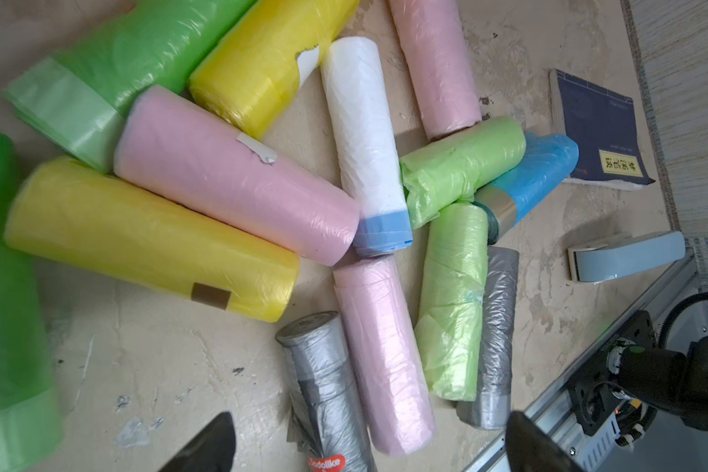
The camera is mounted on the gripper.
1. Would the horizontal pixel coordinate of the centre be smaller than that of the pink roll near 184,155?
no
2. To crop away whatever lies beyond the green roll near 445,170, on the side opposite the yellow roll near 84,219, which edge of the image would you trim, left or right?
right
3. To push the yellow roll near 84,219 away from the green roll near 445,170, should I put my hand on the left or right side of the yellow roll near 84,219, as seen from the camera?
right
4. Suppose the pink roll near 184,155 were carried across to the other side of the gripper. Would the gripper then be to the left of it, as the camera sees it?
yes
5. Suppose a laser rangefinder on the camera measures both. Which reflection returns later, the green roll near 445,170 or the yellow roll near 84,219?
the green roll
